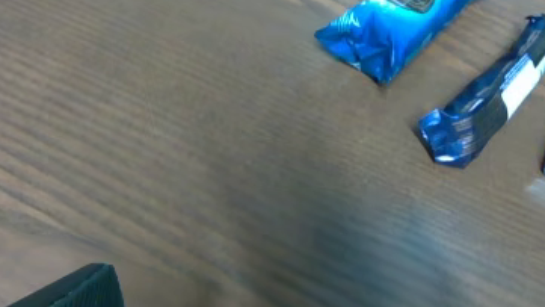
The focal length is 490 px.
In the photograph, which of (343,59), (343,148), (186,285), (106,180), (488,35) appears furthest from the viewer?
(488,35)

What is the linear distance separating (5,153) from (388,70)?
186 mm

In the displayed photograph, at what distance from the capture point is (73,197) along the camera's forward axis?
0.733 feet

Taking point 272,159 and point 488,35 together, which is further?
point 488,35

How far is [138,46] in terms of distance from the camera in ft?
0.89

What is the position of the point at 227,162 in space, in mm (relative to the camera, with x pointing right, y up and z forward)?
(-21, -4, 241)

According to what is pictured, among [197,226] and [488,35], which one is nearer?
[197,226]

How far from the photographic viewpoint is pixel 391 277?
21.9 cm

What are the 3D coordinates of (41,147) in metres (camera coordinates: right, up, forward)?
(-0.102, 0.003, 0.234)

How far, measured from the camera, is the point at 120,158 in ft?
0.77

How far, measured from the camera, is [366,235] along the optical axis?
22.9 centimetres

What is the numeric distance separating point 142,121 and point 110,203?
0.144ft

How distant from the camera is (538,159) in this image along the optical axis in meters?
0.27

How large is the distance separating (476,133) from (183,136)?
5.80 inches

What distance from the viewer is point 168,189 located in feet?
0.75

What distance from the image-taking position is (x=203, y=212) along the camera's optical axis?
0.23m

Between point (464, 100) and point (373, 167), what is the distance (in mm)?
60

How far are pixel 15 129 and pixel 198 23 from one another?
108mm

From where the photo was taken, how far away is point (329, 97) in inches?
10.62

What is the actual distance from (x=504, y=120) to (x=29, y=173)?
0.23m

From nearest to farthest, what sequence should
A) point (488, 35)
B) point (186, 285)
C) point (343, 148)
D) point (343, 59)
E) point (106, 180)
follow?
point (186, 285), point (106, 180), point (343, 148), point (343, 59), point (488, 35)

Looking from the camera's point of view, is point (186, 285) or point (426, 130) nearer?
point (186, 285)

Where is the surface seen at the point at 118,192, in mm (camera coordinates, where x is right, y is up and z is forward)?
(-66, -17, 227)
